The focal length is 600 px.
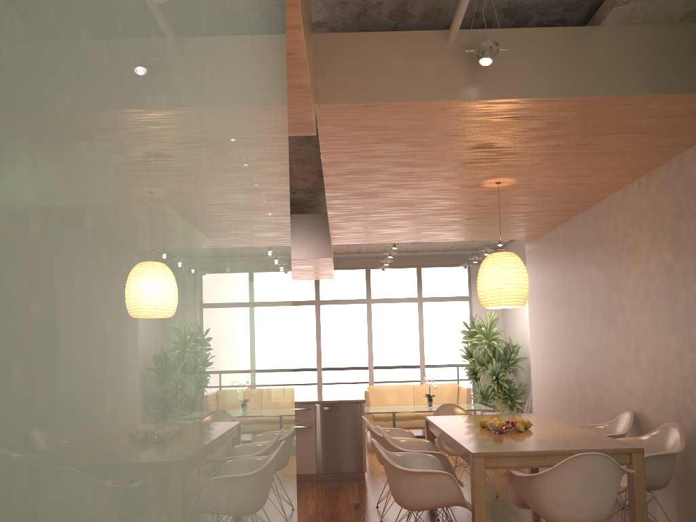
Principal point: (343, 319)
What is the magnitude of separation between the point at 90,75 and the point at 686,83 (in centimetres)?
382

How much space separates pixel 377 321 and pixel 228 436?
1136 centimetres

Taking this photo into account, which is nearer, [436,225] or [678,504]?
[678,504]

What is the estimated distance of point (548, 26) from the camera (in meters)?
3.69

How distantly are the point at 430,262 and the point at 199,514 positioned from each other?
11.7 m

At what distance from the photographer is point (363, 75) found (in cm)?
330

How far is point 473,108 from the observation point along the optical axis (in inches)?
134

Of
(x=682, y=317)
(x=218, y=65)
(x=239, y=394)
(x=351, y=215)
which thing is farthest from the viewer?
(x=351, y=215)

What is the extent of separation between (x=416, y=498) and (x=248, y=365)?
320 centimetres

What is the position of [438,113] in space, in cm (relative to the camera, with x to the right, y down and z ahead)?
(55, -119, 347)

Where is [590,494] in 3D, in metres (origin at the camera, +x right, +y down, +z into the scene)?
(1.35, 0.95, 3.27)

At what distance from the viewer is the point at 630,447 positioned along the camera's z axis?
360 centimetres

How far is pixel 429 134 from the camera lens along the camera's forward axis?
3810 mm

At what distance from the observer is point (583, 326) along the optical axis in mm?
6155

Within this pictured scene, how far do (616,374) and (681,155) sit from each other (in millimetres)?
2012

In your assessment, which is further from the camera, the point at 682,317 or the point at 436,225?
the point at 436,225

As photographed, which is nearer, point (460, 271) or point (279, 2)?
point (279, 2)

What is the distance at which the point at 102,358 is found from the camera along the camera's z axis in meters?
0.28

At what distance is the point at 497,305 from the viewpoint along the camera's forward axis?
15.6 feet

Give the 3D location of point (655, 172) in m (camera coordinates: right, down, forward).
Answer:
(2.43, -1.14, 4.67)

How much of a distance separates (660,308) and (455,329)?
725 centimetres

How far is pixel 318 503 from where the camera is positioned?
571 centimetres

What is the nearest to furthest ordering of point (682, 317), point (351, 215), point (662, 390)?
point (682, 317)
point (662, 390)
point (351, 215)
